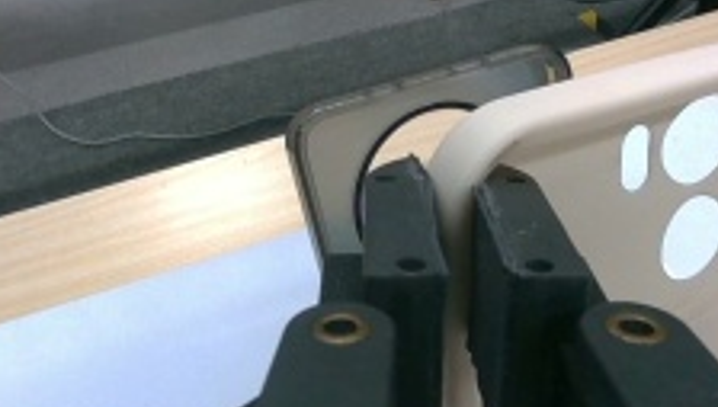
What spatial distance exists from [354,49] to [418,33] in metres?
0.169

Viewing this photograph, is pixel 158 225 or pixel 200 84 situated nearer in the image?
pixel 158 225

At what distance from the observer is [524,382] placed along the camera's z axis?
7.6 centimetres

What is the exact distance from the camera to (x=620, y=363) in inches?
2.49

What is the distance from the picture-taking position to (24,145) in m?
1.507

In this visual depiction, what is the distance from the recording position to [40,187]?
1412mm

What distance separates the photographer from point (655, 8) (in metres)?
1.425

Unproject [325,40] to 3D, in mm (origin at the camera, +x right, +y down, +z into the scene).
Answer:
(-81, -406, 1709)

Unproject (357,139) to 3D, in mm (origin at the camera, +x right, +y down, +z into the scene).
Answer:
(0, -16, 175)

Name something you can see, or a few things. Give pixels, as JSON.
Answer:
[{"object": "cream phone case", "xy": [671, 264]}]

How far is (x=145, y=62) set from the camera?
1701 millimetres

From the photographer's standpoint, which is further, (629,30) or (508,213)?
(629,30)

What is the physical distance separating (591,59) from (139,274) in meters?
0.323

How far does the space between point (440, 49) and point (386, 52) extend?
13.0 centimetres

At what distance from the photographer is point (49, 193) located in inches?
54.92

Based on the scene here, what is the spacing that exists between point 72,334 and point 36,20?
71.93 inches

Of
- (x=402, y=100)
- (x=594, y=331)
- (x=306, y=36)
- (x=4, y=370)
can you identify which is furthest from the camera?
(x=306, y=36)

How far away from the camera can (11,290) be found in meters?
0.359
